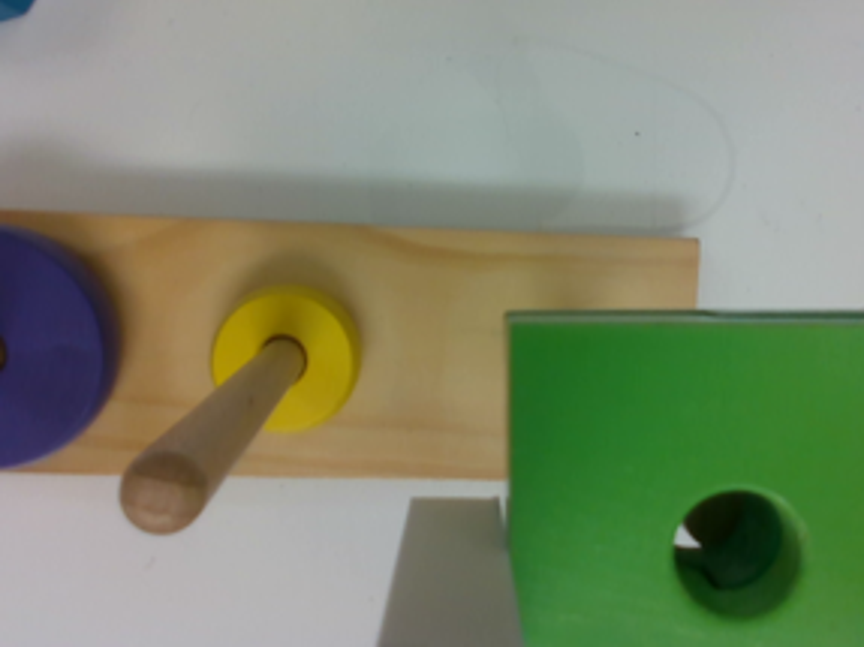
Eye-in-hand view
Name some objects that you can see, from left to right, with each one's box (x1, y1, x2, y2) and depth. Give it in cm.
1. wooden peg board: [0, 211, 698, 478]; 30.9 cm
2. purple disc: [0, 226, 117, 466]; 28.4 cm
3. yellow ring: [211, 286, 361, 433]; 28.8 cm

